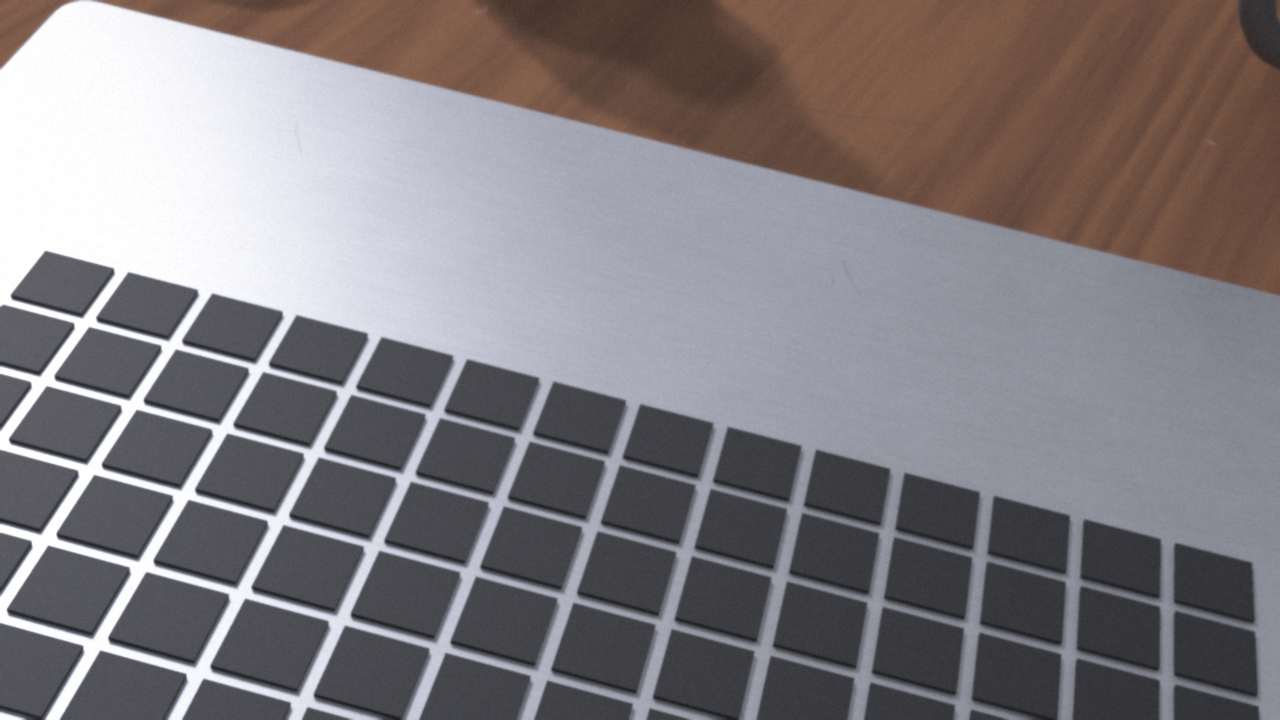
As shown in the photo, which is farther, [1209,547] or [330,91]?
[330,91]

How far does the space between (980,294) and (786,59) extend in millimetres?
118

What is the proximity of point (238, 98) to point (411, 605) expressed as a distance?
16.5 cm

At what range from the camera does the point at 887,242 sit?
0.435 metres

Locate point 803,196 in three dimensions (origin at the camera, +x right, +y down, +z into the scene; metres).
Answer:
(0.040, -0.040, 0.444)

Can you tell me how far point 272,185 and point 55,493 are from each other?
10.5 centimetres

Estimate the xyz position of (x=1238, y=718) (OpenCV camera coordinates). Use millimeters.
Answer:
(112, 67, 340)

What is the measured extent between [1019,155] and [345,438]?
0.221m

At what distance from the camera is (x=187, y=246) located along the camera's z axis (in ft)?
1.308

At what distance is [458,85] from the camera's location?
0.480 m

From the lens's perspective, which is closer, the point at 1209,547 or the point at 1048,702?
the point at 1048,702

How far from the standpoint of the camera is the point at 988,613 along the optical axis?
0.350 m

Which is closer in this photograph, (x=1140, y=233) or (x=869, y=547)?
(x=869, y=547)

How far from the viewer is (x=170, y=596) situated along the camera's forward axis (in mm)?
326

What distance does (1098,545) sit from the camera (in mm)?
368

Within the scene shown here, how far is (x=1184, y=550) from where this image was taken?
0.371 m

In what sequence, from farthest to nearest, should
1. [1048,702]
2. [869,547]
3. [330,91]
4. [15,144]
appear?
[330,91], [15,144], [869,547], [1048,702]

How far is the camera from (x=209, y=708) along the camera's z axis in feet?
1.016

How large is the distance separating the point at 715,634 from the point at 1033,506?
7.9 centimetres

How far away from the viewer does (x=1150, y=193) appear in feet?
1.600

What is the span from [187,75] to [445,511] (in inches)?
6.16

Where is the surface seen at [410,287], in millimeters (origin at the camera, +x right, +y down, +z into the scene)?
(-51, -16, 399)

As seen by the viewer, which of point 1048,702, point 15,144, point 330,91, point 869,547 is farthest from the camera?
point 330,91
